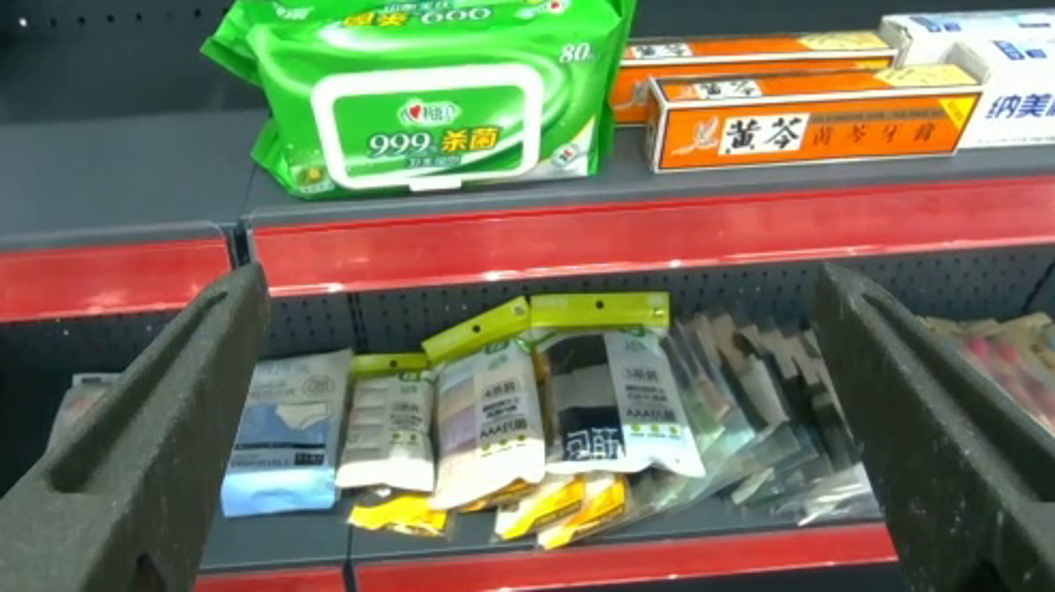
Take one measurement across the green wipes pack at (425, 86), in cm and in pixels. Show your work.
Physical size ≈ 17.4 cm
Endpoints: (268, 103), (615, 67)
Apparent size = √((615 − 268)² + (103 − 67)²) = 349 px
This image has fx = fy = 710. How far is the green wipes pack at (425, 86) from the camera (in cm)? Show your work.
Depth = focal length × physical size / apparent size = 710 × 17.4 / 349 = 35.4 cm
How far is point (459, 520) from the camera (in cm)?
71.9
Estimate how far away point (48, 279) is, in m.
0.399
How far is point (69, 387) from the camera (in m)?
0.833
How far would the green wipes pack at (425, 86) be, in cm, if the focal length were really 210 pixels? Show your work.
Depth = focal length × physical size / apparent size = 210 × 17.4 / 349 = 10.5 cm
